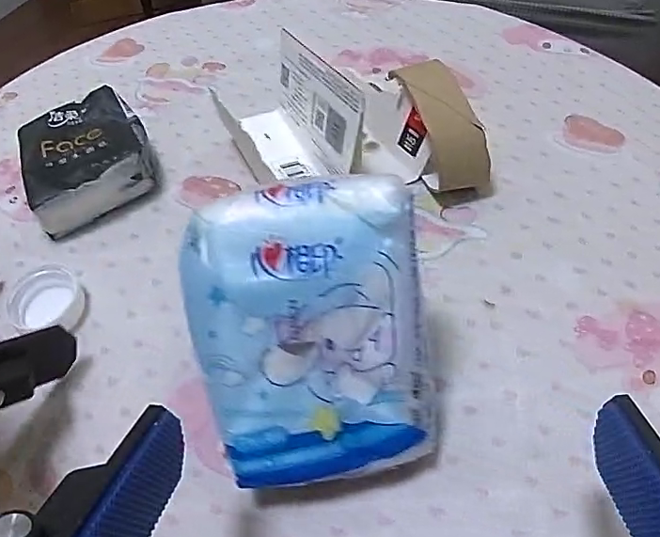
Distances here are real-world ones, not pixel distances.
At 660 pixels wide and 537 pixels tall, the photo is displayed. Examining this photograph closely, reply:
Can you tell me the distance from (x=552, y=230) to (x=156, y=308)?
14.8 centimetres

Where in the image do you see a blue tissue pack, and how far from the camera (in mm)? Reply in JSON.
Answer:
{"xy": [311, 333], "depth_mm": 136}

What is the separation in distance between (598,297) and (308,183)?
11.1 cm

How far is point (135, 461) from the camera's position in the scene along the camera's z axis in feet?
0.308

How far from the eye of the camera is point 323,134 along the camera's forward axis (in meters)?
0.224

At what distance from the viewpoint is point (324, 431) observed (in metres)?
0.137

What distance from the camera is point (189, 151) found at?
0.258 metres

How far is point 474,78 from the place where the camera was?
0.284m

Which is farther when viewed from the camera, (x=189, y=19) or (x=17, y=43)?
(x=17, y=43)

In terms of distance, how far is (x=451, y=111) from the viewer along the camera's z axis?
0.213 metres

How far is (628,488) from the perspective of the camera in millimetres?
91

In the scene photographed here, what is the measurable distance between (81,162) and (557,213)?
0.653 feet

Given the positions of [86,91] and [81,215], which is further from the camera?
[86,91]

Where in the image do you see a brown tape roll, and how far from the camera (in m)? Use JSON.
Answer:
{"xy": [447, 138], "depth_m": 0.211}

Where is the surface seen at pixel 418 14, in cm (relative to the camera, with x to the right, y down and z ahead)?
(5.4, -16.2, 34.1)

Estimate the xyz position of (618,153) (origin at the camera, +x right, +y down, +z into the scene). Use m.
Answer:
(0.130, -0.052, 0.235)

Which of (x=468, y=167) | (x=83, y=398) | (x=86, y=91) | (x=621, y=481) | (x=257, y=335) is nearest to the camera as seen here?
(x=621, y=481)

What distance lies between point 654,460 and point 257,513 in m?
0.103

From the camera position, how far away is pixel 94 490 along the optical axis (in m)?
0.084
